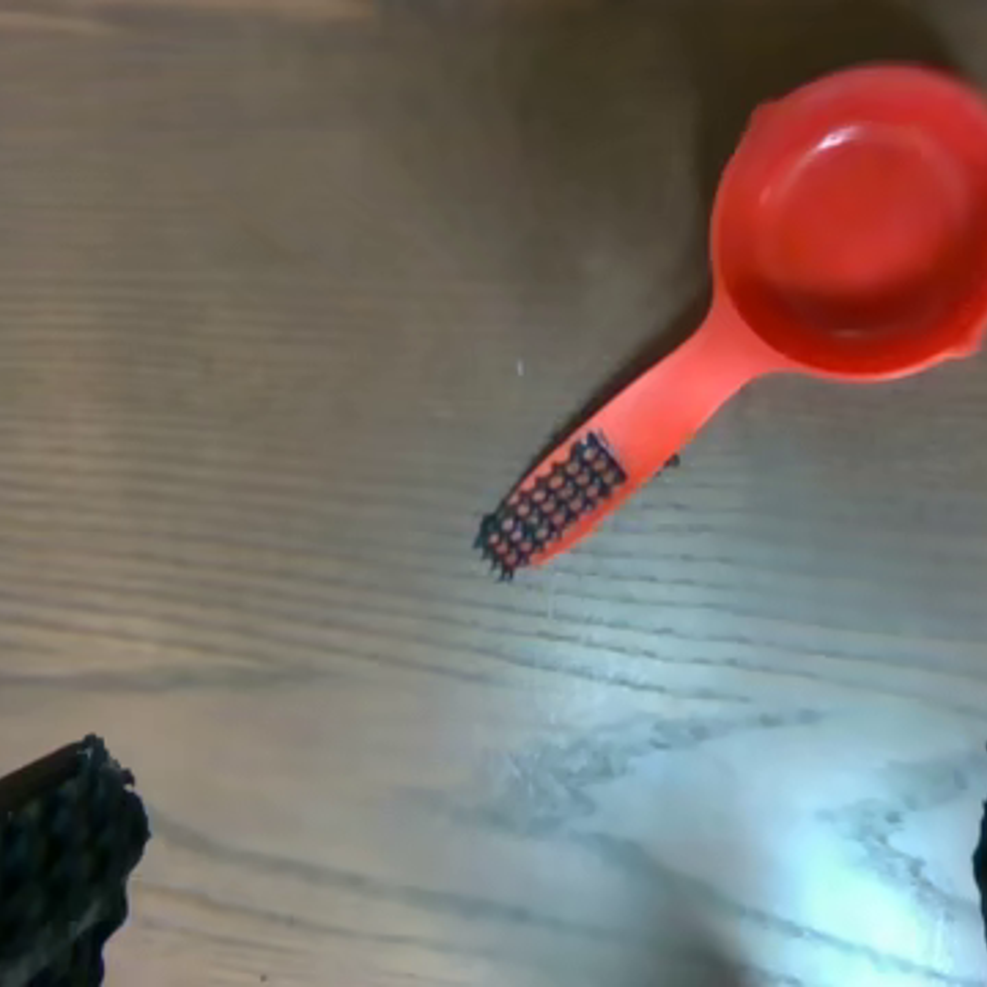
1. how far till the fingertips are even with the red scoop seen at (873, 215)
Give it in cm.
14.3
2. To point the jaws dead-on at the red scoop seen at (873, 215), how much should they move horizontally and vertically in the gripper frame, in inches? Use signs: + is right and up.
[2.8, 1.6]
